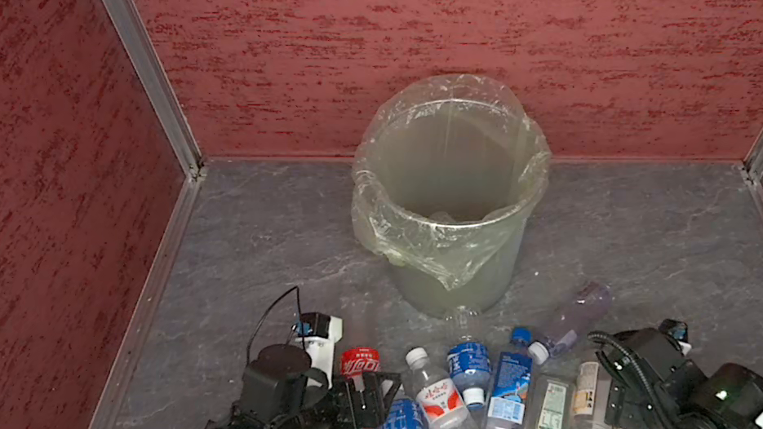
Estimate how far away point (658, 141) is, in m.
1.230
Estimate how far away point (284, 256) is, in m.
1.100
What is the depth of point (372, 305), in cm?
101.1
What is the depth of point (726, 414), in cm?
55.0
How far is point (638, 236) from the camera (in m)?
1.122
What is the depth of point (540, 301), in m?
1.031
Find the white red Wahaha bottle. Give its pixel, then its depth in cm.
(440, 401), 85.2 cm
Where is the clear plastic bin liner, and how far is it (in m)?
(445, 164), 1.006 m
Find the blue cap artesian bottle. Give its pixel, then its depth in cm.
(513, 372), 87.8 cm
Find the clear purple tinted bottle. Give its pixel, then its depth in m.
(591, 305), 1.007 m
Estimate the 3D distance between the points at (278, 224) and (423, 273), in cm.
44.1
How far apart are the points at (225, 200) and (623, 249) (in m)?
0.783
